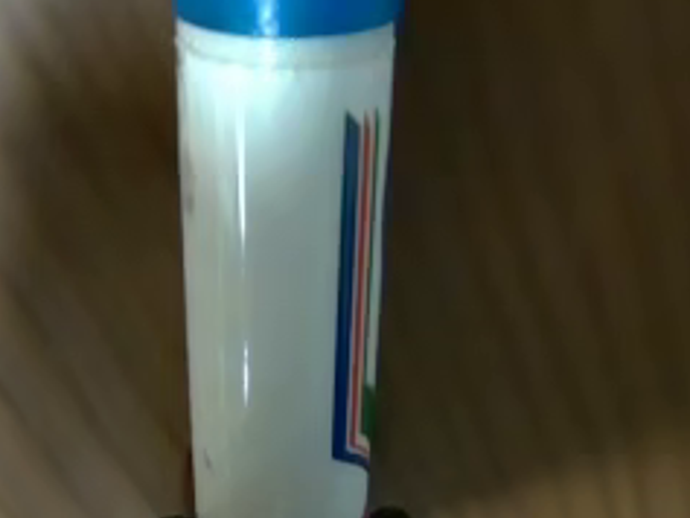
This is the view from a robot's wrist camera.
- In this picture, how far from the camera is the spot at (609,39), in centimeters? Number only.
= 8.0
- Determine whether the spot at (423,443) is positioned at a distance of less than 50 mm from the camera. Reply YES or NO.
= NO
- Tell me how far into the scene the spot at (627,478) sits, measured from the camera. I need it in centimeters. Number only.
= 10.9
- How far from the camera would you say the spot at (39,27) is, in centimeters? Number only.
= 7.0
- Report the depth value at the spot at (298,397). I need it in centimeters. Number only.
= 7.0
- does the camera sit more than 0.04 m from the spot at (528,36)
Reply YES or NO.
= YES
